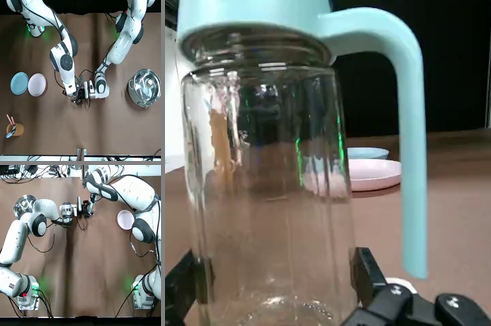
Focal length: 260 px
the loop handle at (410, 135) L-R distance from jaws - 2 inches to the right.
